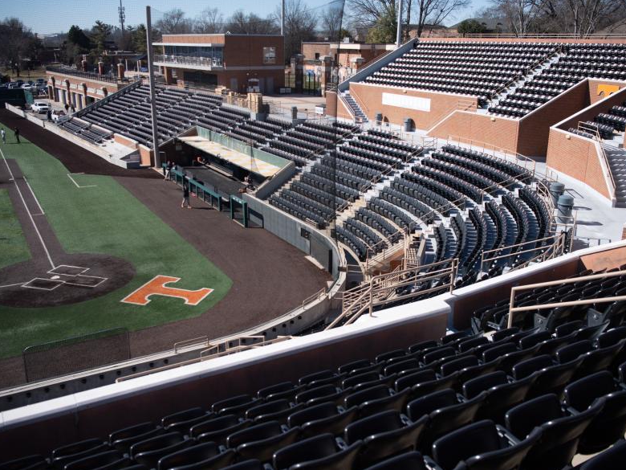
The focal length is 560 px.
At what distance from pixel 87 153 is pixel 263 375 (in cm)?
4039

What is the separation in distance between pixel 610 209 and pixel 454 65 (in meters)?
20.9

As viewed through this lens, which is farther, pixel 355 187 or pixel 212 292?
pixel 355 187

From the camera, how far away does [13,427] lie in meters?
6.23

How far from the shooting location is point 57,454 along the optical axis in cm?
582

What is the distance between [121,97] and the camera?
55.2 m

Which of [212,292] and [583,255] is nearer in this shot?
[583,255]

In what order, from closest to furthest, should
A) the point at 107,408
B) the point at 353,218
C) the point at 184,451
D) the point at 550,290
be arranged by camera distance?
1. the point at 184,451
2. the point at 107,408
3. the point at 550,290
4. the point at 353,218

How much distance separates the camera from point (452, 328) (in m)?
9.41

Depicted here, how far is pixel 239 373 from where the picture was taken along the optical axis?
24.1ft

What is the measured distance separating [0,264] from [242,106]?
23.9 meters

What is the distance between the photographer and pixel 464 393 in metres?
5.49

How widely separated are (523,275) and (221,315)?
10.0 meters

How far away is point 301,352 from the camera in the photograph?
7704mm

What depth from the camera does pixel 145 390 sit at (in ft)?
22.4

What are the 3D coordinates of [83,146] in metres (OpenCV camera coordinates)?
(-18.54, -7.13, 45.76)

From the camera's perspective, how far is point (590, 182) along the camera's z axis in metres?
21.0

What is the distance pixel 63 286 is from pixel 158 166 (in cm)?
2105

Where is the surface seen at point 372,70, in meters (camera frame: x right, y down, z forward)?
(4.39, -12.05, 40.88)

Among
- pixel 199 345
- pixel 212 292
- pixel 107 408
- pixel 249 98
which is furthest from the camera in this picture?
pixel 249 98

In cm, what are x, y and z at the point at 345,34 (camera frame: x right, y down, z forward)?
(241, -1477, 4132)

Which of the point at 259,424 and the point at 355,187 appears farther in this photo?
the point at 355,187

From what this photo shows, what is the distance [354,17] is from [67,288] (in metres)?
53.1
